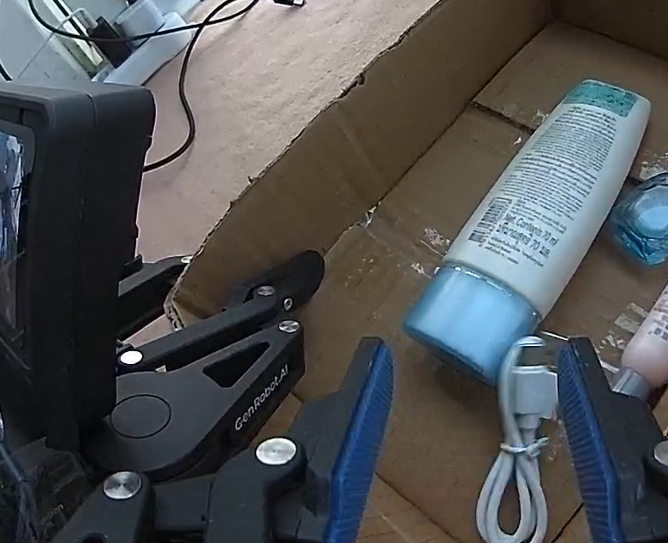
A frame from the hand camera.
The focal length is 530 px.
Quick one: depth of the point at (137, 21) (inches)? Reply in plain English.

About 16.1 in.

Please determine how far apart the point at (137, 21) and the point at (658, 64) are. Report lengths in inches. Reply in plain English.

About 16.1 in apart.

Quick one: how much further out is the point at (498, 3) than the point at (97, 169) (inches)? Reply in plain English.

Close to 5.0 in.

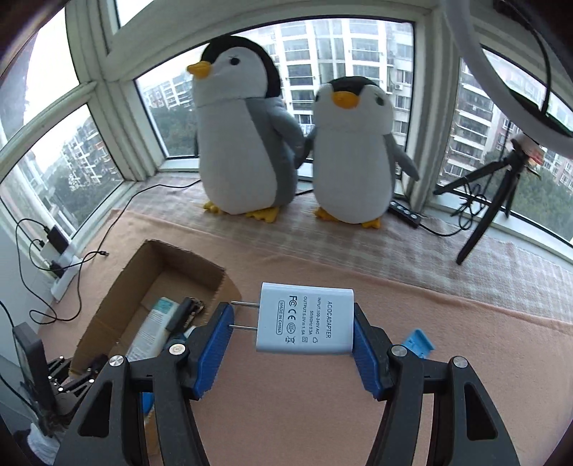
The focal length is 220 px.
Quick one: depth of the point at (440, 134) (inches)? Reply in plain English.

About 8.8 in.

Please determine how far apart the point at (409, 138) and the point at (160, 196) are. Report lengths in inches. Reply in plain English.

About 21.7 in apart.

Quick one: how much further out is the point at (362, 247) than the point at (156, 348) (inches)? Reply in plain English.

Close to 3.6 in.

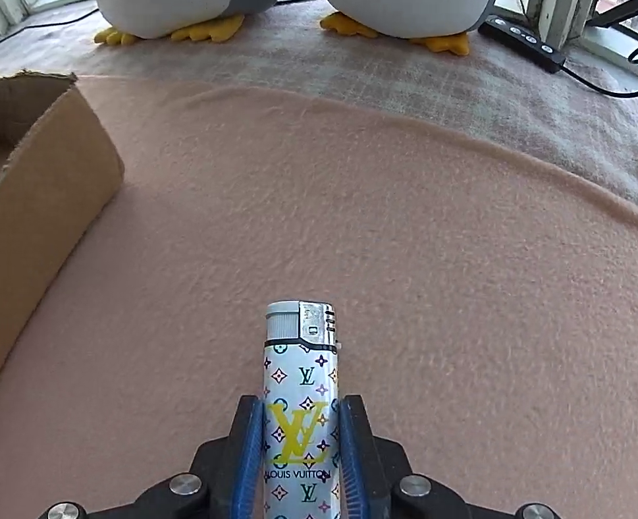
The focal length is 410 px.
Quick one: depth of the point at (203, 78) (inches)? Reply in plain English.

About 9.6 in.

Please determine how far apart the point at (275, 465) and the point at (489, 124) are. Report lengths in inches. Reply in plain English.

About 7.9 in apart.

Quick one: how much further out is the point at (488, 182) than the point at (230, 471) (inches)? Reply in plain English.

Close to 4.1 in.

